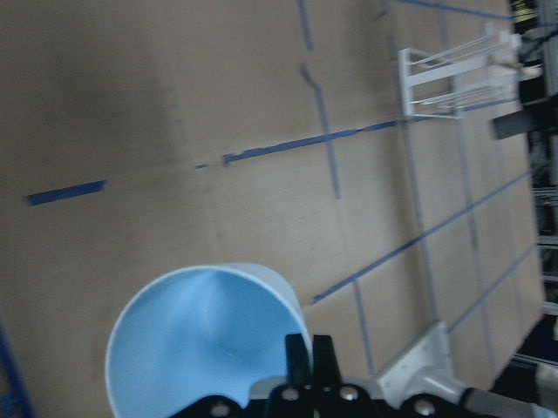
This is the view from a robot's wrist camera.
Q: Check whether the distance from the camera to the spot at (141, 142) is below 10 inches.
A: no
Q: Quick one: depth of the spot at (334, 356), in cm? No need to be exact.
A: 14 centimetres or so.
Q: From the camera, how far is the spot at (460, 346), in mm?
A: About 969 millimetres from the camera.
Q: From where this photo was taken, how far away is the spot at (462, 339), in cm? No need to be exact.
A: Roughly 97 centimetres from the viewpoint.
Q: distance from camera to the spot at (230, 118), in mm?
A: Close to 523 millimetres.
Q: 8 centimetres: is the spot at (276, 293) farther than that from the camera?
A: yes
